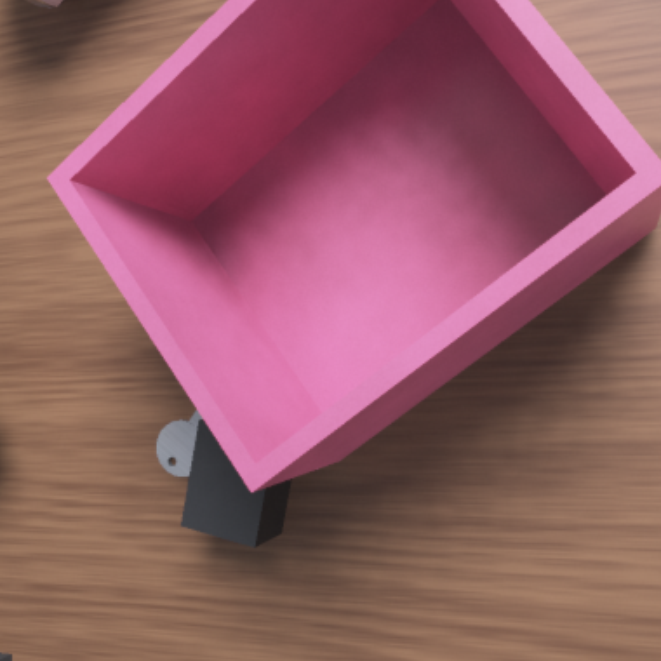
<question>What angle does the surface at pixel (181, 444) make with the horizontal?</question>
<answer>0°.</answer>
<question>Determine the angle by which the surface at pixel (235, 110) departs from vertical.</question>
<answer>0°.</answer>
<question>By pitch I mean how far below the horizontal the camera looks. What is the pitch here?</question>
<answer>70°.</answer>
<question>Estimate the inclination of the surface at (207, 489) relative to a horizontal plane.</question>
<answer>0°.</answer>
